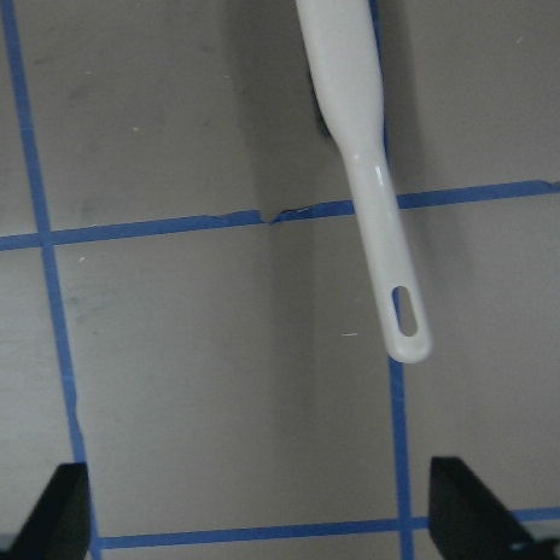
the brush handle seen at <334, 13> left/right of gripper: right
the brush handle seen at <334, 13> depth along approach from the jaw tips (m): 0.165
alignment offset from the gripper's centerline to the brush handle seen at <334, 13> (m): 0.054 to the right / 0.186 up
